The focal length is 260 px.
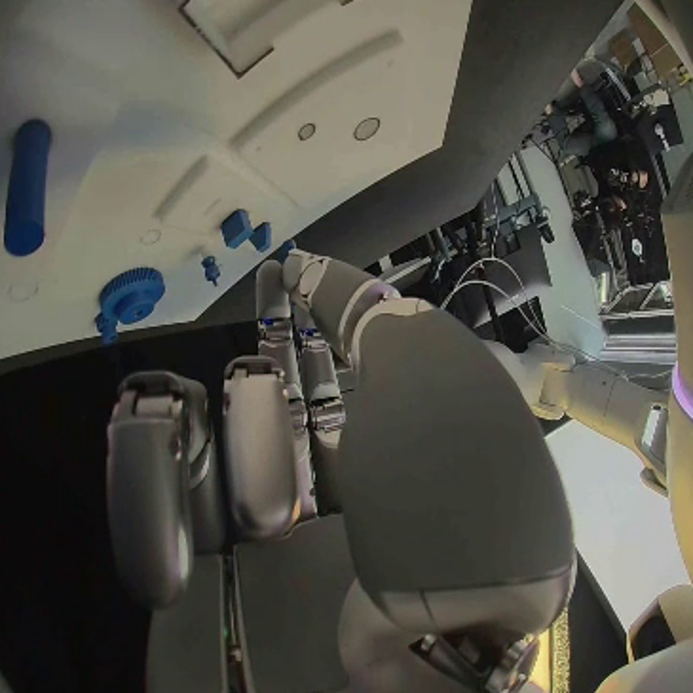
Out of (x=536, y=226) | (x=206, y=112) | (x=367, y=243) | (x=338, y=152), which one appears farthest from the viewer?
(x=536, y=226)

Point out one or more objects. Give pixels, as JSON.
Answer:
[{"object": "cylinder", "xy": [29, 187]}]

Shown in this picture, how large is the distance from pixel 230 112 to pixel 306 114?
45mm

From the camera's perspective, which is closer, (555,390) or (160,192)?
(160,192)

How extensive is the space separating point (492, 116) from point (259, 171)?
25.5cm

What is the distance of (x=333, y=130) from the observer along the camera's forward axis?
152 mm

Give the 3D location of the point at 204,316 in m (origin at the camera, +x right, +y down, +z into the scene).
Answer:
(-0.239, -0.042, 0.393)

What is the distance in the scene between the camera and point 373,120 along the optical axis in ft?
0.526

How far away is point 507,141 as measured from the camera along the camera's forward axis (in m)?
0.285

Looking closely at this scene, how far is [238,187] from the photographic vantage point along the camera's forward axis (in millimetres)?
161

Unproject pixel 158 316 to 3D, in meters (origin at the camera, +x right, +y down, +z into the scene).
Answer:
(-0.231, -0.032, 0.267)

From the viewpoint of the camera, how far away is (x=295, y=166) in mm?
172

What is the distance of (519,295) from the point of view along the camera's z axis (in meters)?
1.328

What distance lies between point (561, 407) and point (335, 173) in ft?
1.659

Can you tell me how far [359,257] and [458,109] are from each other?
37.7 cm

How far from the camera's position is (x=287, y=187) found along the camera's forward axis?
0.191 m

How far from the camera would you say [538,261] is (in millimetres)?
1238

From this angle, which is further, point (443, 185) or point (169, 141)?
point (443, 185)
